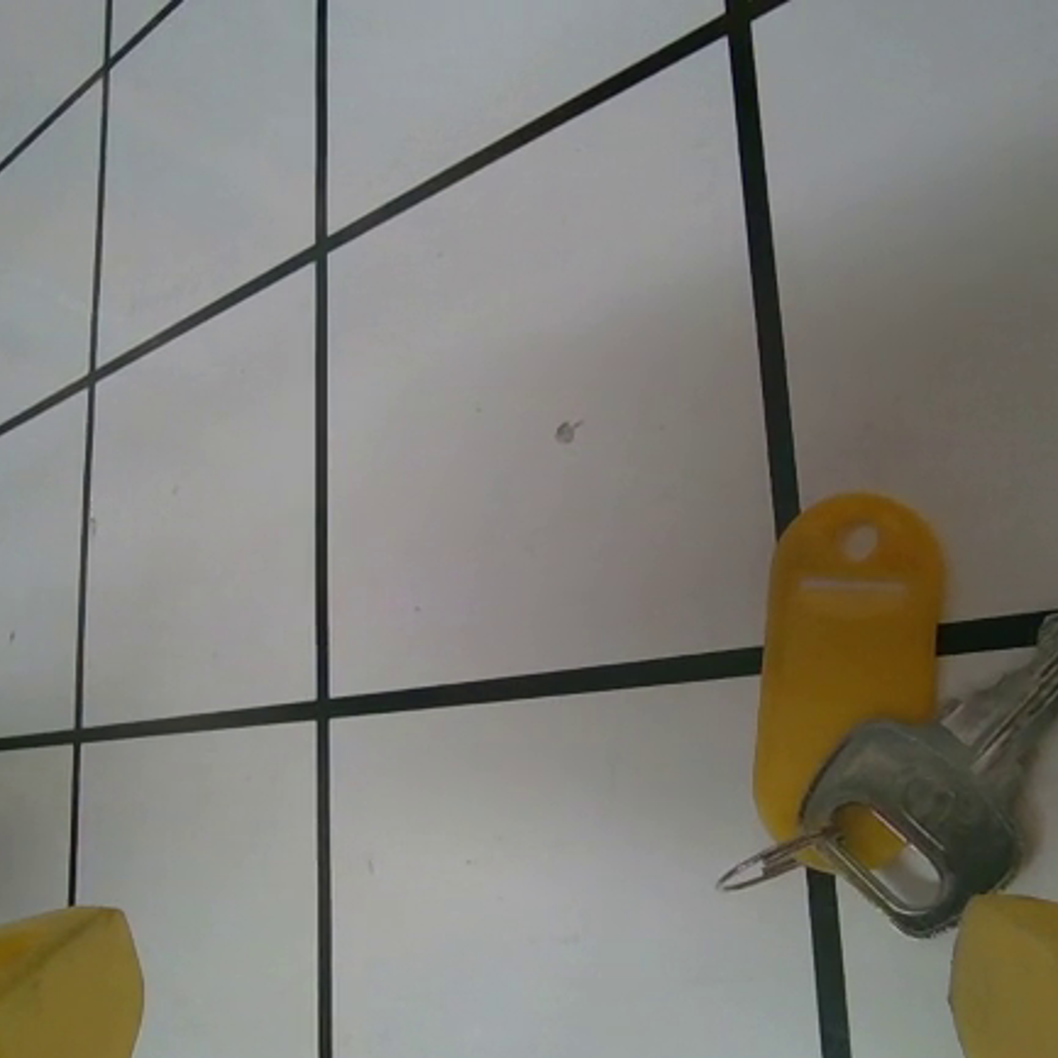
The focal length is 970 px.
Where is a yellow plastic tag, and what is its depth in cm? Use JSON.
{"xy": [846, 641], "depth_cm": 12.4}
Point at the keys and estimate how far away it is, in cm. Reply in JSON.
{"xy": [956, 766], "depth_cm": 11.5}
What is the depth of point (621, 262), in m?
0.16
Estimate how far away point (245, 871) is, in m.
0.20
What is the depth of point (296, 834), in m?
0.19
